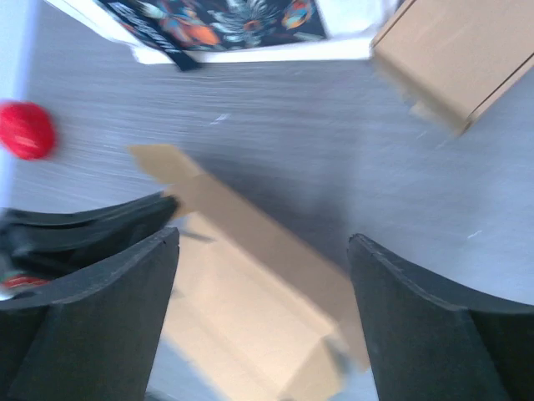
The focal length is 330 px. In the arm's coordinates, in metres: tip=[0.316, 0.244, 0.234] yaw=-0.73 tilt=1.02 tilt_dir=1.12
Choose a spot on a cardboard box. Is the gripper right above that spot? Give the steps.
Cardboard box: pixel (250, 276)
Spot straight below the gripper: (350, 234)
Error right in the image ≈ -0.116 m
Error up in the image ≈ -0.050 m
Image right, in the arm's axes = (cos(yaw), sin(yaw)) = (cos(-0.73), sin(-0.73)) = (0.745, -0.667)
Image up, in the arm's axes = (-sin(yaw), cos(yaw)) = (0.667, 0.745)
Move = error right · image right + error up · image up = -0.116 · (0.745, -0.667) + (-0.050) · (0.667, 0.745) = (-0.120, 0.040) m
Target = tip + move = (0.316, 0.244) + (-0.120, 0.040) = (0.196, 0.284) m
Length of the move = √((-0.120)² + 0.040²) = 0.126 m
Lined up (within 0.02 m)? 0.126 ≥ 0.02, so no
